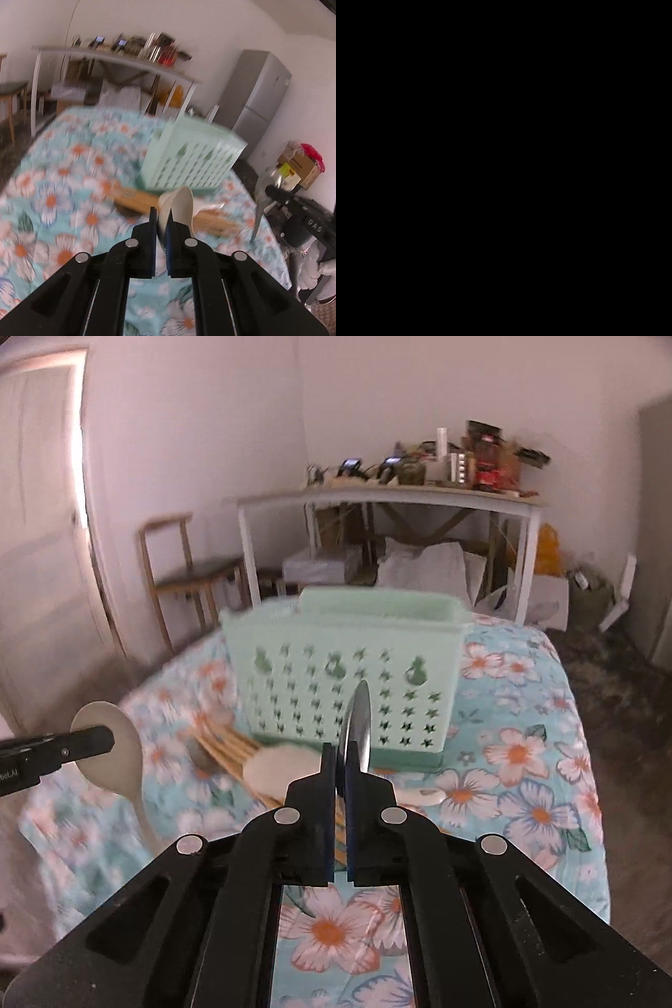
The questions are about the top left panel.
The range from the camera to the grey refrigerator at pixel (258, 90) is 62 inches.
Of the surface at (111, 182) and the surface at (39, 258), the lower depth value goes to the surface at (39, 258).
Measured from the camera, the white ceramic spoon at pixel (180, 209) is 5 inches away.
A straight line from the grey refrigerator at pixel (258, 90) to the white ceramic spoon at pixel (180, 209) would be 82 inches long.
The distance between the lens and the surface at (58, 91) is 33 inches.
The vector from the surface at (137, 206) to the surface at (58, 91) has a length of 45 inches.
The z-distance from the camera to the surface at (191, 75) is 74 inches.
A string stretched from the surface at (39, 258) to the surface at (112, 257) would measure 5 inches.
